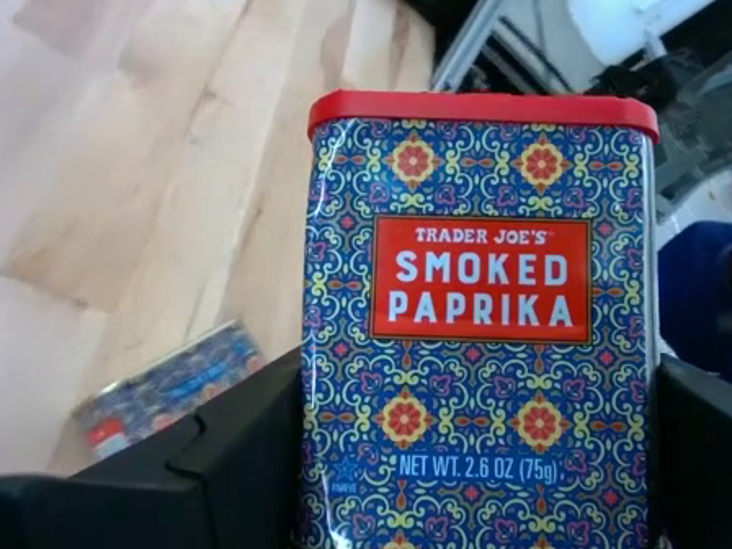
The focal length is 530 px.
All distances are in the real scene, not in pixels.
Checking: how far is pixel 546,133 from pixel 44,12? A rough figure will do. Approx. 30 cm.
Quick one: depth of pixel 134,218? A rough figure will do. Approx. 27 cm.
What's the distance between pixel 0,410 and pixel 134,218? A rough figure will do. Approx. 10 cm.
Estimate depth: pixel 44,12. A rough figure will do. Approx. 28 cm.
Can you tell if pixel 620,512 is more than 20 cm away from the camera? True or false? False.
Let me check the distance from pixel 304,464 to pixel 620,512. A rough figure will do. Approx. 5 cm.
